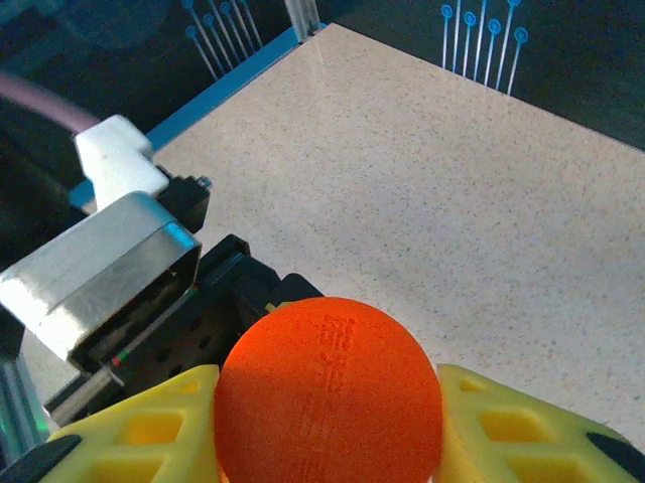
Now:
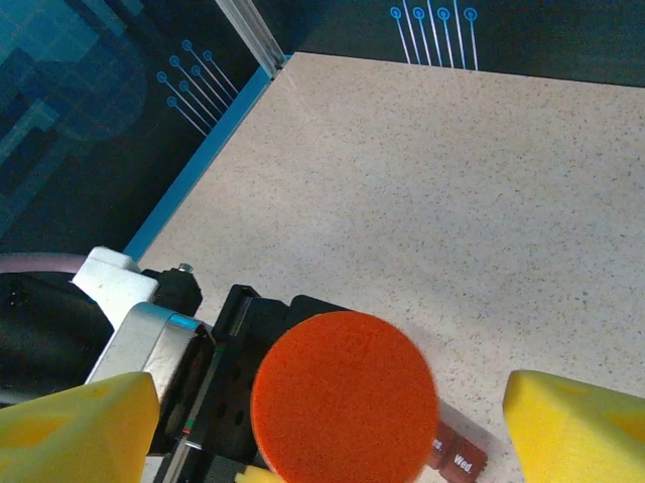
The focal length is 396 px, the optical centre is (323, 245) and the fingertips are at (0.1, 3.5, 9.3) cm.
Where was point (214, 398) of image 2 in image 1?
[159, 340]
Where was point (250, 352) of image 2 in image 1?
[219, 309]
